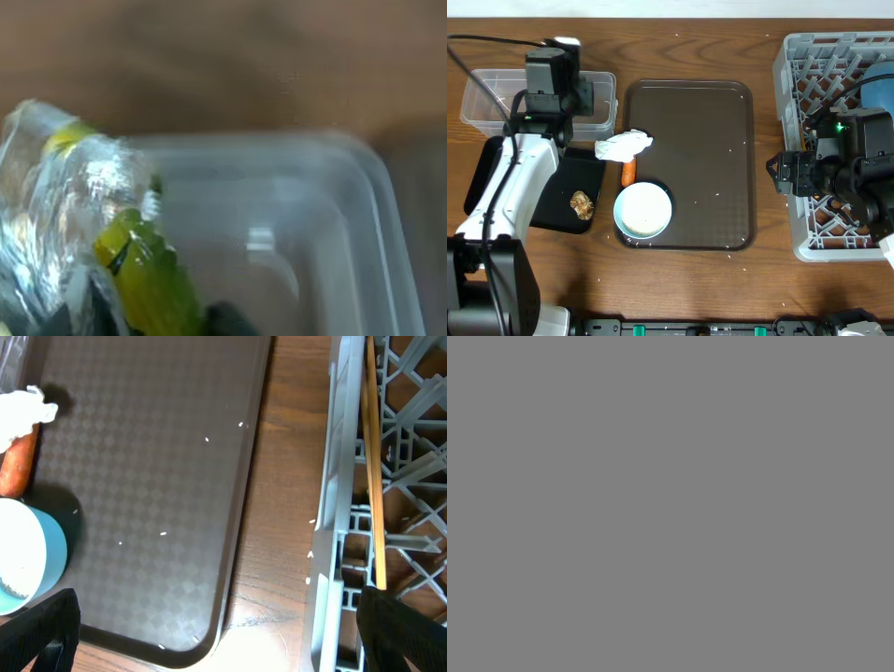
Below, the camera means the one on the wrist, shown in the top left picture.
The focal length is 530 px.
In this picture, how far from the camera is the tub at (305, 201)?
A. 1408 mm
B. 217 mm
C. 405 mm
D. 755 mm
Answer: B
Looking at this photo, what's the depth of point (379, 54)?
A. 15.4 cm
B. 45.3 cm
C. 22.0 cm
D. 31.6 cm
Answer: D
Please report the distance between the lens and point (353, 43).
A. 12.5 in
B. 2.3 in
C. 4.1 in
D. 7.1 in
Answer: A
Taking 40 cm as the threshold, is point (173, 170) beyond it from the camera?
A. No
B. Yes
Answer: A
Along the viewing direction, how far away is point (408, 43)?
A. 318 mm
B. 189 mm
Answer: A
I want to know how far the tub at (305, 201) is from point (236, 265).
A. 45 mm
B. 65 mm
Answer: B
